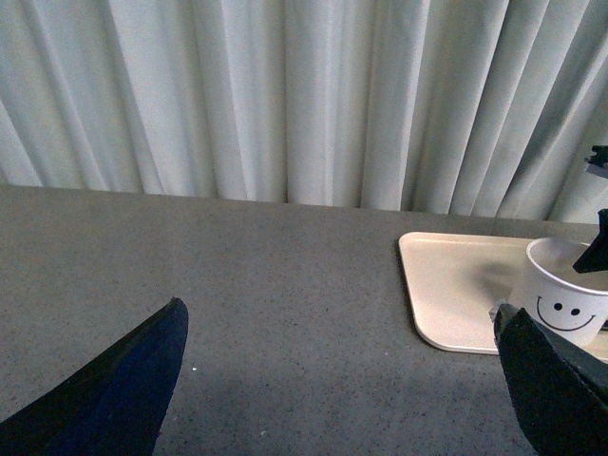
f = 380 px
Say the depth of point [242, 36]. Roughly is fine. Write numbers in words.
fifty-five centimetres
Estimate the real-world distance between point [425, 284] and point [217, 258]. Roughly is fine. Write numbers in words.
twenty-nine centimetres
distance from camera to point [217, 258]? Roughly is fine. Write numbers in words.
fifty-four centimetres
Less than 29 centimetres between the lens and point [425, 284]?
no
between point [77, 422] and point [48, 318] which is further from camera
point [48, 318]
How far off is point [379, 282] from whoever took this picture? Roughly is fine. Write numbers in words.
fifty centimetres
Tell me if point [574, 428] is nearer to the camera than 10 centimetres.
yes
